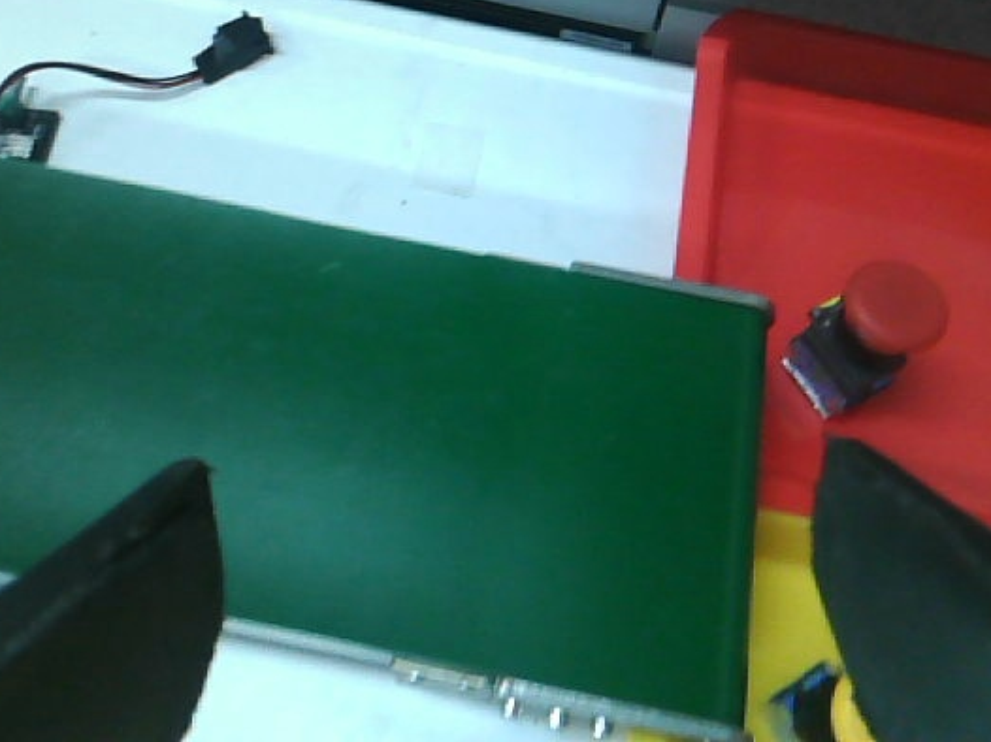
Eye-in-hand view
distance from fingertips to the red button at (871, 332)? Answer in mm. No need to be exact.
=> 260
